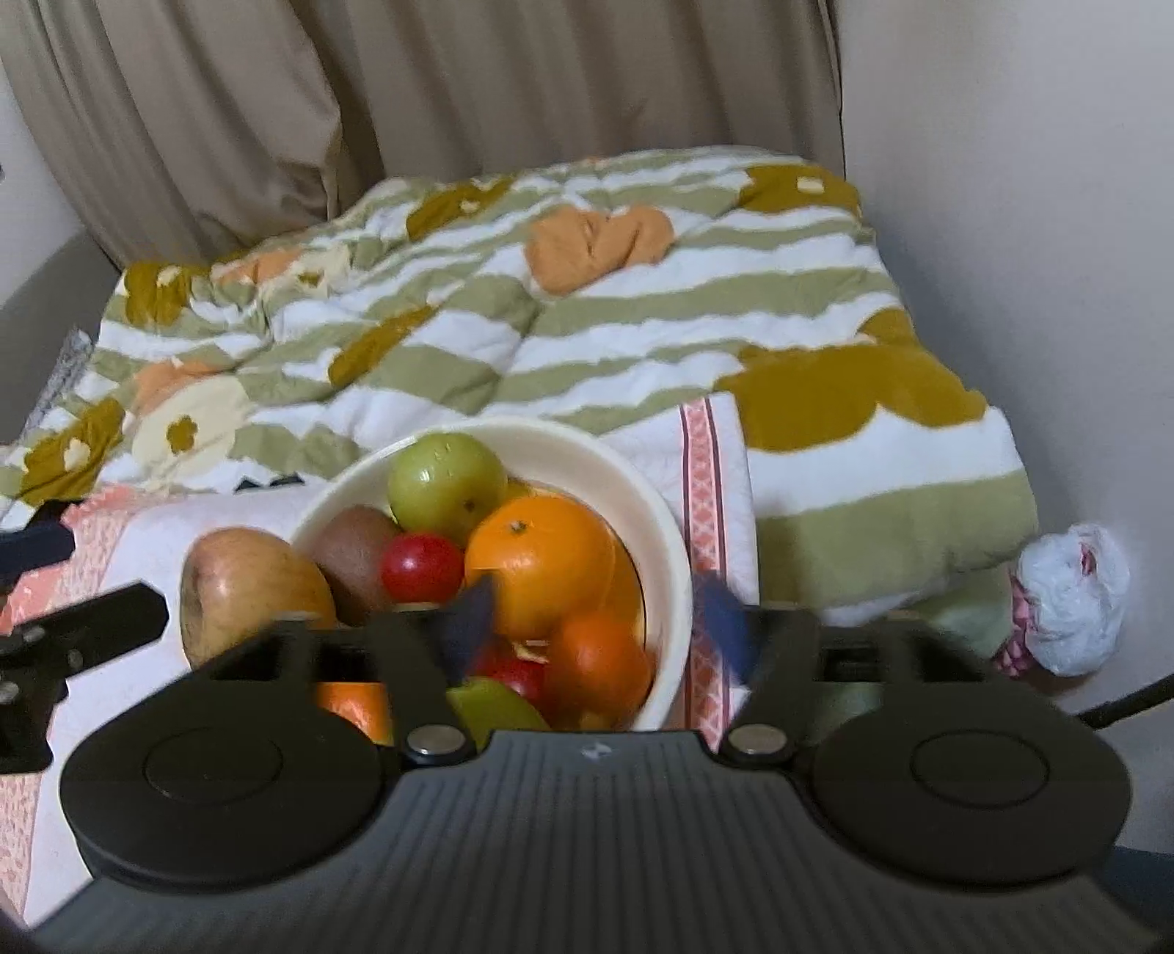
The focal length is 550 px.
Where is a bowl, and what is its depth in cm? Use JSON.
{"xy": [672, 588], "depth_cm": 19.2}
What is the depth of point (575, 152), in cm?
116.4
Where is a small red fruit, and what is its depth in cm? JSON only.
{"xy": [420, 567], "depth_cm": 19.9}
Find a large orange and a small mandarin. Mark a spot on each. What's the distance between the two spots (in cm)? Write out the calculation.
Large orange: at (540, 562), depth: about 19.0 cm
Small mandarin: at (599, 665), depth: about 16.8 cm
Offset across the image: about 3.6 cm
Depth offset = 19.0 - 16.8 = 2.2 cm
Total distance = sqrt(offset across the image^2 + depth offset^2) = sqrt(3.6^2 + 2.2^2) = 4.2 cm
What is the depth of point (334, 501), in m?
0.257
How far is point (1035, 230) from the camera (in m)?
0.435
